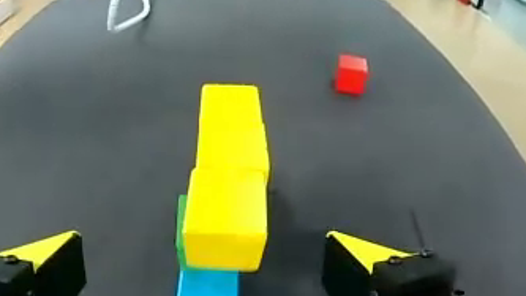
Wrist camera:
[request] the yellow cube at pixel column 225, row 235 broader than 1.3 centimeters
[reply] Yes.
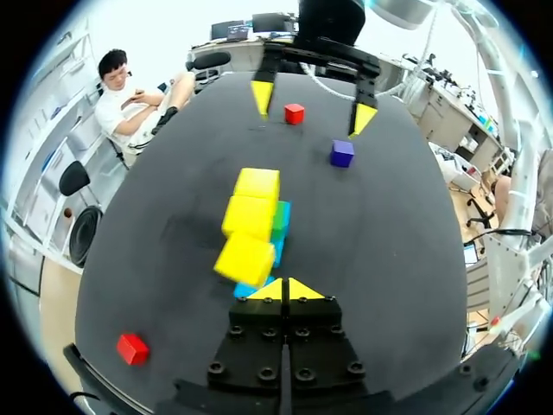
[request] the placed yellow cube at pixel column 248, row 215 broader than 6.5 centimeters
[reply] No.
